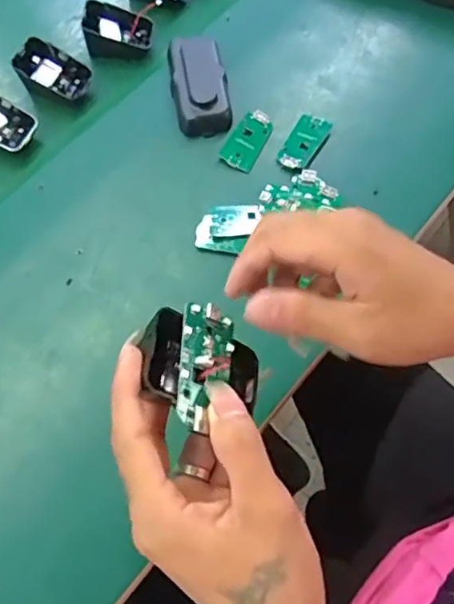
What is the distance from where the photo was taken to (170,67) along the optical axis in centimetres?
56.3

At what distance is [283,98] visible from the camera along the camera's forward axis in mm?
548

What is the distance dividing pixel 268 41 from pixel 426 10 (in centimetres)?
18.0

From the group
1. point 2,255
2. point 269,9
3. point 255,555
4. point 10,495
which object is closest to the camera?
point 255,555

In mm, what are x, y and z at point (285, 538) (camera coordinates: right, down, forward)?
(24, 99, 242)

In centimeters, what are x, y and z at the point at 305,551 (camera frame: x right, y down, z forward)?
(3.4, 10.7, 24.8)

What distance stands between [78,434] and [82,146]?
0.268 metres

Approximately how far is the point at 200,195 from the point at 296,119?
129mm

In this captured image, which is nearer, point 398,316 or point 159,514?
point 159,514

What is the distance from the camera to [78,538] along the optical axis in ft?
1.349

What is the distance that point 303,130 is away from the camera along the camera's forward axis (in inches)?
21.12

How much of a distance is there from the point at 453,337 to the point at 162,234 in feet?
0.892

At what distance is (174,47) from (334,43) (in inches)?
6.70

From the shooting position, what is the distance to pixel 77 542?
0.410m

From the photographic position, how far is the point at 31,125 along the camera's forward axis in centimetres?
52.2

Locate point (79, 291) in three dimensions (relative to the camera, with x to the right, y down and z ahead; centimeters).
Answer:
(-12.2, -0.9, 46.7)

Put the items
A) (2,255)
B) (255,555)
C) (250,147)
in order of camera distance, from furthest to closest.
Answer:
(250,147) → (2,255) → (255,555)

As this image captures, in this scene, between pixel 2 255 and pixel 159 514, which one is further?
pixel 2 255

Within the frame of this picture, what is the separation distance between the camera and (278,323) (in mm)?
286

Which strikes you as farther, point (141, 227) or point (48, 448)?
point (141, 227)

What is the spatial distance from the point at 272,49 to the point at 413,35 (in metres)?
0.153

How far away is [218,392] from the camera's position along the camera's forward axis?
0.270m

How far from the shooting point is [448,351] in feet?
0.940
